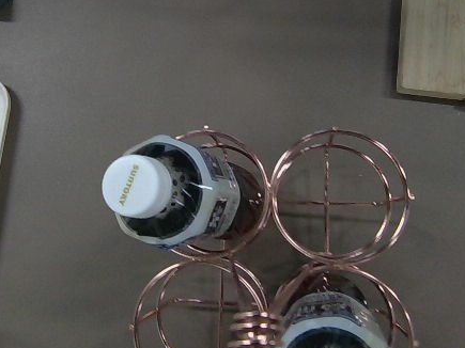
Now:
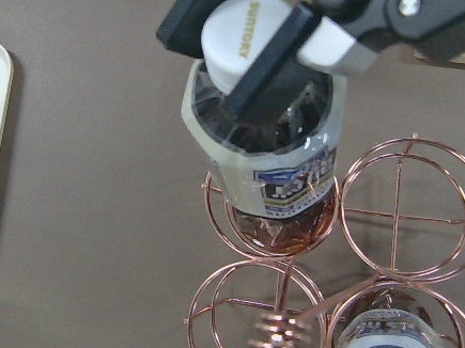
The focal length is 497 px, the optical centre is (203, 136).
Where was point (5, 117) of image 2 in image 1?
[3, 151]
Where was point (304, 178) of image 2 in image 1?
moved
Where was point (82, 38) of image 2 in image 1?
[78, 74]
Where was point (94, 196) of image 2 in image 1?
[89, 228]
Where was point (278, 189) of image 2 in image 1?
moved
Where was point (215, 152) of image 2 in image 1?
moved
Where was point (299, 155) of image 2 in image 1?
moved
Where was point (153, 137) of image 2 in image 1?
hidden
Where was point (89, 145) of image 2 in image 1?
[84, 178]
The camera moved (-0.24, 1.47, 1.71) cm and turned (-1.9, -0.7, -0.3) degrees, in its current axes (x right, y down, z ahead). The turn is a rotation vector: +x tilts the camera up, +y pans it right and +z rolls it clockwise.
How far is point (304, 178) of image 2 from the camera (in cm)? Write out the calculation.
In image 1: it moved, so can't triangulate
Estimated depth ~ 20.7 cm
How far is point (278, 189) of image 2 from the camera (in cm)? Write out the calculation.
In image 1: it moved, so can't triangulate
Estimated depth ~ 21.2 cm
